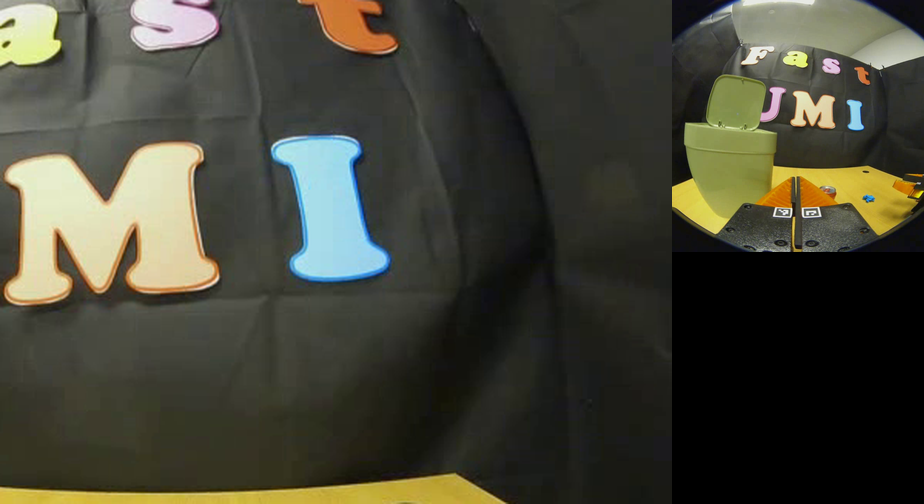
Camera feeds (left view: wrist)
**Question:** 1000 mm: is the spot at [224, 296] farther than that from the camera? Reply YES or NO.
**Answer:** NO

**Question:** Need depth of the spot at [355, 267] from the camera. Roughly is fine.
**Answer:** I'd say 768 mm.

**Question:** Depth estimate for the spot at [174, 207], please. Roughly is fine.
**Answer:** It's roughly 745 mm from the lens.

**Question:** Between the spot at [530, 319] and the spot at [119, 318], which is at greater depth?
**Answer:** Farther: the spot at [530, 319]

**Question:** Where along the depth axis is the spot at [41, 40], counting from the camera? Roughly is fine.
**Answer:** It's 841 mm away.

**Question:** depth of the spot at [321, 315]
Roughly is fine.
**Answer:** The camera is 736 mm from the spot at [321, 315].

